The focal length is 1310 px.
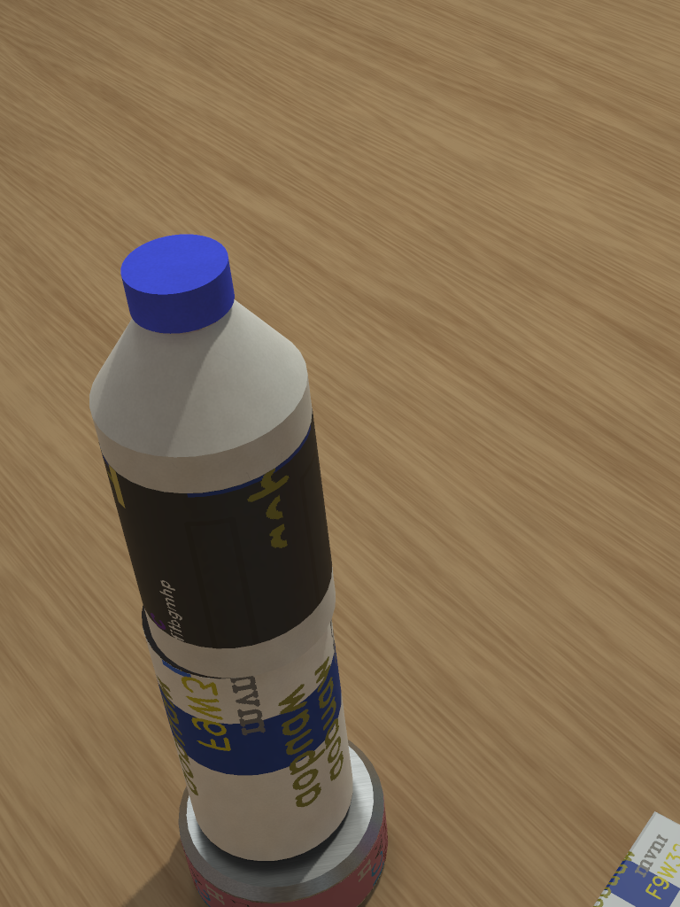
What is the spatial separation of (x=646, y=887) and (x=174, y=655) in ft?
0.603

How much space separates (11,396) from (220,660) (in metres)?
0.436

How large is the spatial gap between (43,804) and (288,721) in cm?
18.3

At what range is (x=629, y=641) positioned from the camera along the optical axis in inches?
24.69

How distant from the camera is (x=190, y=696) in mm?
448

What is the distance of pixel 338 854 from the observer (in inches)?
20.28

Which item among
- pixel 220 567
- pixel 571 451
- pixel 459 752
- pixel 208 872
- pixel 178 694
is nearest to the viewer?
pixel 220 567

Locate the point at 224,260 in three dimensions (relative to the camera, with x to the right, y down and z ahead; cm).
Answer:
(-3.2, -5.3, 36.1)

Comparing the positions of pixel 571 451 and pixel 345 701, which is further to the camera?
pixel 571 451

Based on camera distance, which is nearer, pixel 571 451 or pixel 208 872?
pixel 208 872

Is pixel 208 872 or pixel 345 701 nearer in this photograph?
pixel 208 872

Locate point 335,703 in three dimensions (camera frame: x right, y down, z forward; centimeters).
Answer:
(-0.2, 9.2, 48.2)

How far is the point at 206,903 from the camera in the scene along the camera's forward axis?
0.536 m

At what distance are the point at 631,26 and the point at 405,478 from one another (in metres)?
0.603

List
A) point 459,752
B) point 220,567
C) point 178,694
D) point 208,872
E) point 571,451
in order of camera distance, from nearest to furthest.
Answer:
point 220,567 → point 178,694 → point 208,872 → point 459,752 → point 571,451

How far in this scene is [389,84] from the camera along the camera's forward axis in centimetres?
109.2

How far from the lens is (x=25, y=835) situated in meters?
0.574

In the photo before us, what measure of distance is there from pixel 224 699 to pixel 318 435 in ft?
1.090

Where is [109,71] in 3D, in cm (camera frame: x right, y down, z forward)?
(-20.4, -33.8, 115.7)

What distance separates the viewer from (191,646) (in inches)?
16.65

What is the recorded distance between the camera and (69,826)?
0.576 metres

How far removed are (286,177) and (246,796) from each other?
1.998 ft

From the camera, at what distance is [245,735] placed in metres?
0.457
